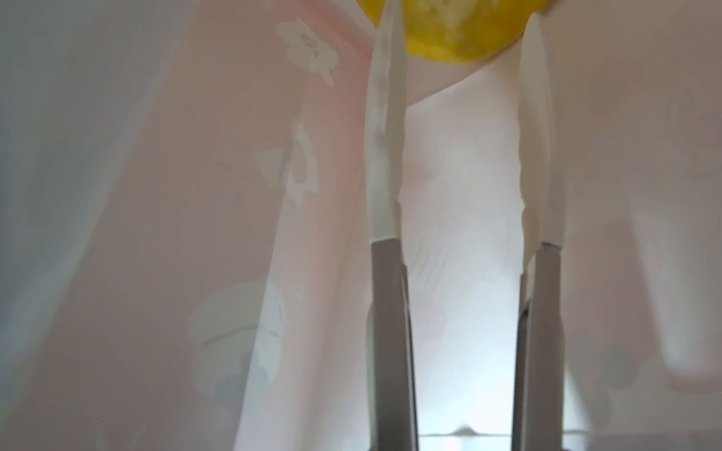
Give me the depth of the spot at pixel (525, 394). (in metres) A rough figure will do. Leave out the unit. 0.07
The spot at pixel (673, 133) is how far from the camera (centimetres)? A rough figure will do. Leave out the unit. 11
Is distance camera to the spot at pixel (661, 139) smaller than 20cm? yep
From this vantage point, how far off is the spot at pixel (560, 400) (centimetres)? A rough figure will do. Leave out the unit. 7
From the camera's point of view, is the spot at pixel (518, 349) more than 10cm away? nope
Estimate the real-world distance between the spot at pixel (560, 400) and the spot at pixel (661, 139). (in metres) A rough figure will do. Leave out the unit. 0.09
